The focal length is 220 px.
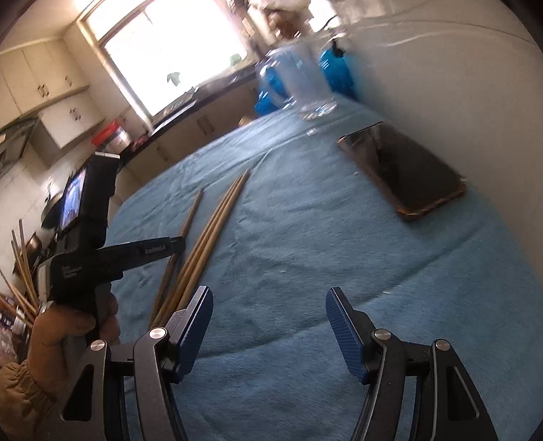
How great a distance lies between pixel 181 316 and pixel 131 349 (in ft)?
0.094

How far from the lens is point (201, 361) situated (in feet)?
0.475

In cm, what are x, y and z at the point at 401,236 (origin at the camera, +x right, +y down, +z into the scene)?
(10.2, 1.1, 15.0)

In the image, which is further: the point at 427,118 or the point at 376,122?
the point at 427,118

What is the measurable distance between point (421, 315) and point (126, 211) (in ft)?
2.130

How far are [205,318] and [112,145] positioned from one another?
70.98 inches

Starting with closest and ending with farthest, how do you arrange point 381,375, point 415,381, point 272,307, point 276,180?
1. point 381,375
2. point 415,381
3. point 272,307
4. point 276,180

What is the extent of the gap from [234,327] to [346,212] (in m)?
0.140

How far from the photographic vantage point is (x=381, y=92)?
16.66 inches

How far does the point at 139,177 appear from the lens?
1.527 meters

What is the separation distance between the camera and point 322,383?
103 millimetres

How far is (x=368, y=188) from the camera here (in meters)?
0.201

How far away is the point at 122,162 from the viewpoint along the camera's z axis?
4.582 feet

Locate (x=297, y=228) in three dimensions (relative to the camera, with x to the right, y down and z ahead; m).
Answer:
(0.024, 0.008, 0.205)

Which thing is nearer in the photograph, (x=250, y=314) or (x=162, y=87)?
(x=250, y=314)

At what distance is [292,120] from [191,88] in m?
1.548

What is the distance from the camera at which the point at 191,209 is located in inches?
12.48

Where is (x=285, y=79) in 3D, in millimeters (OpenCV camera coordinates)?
(26, -269, 355)

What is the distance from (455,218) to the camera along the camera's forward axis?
0.435 feet

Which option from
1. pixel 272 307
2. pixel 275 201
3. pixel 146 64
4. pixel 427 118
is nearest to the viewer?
pixel 272 307

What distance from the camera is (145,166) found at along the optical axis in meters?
1.469

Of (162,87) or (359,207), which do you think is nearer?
(359,207)

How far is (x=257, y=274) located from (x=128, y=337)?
18.5cm
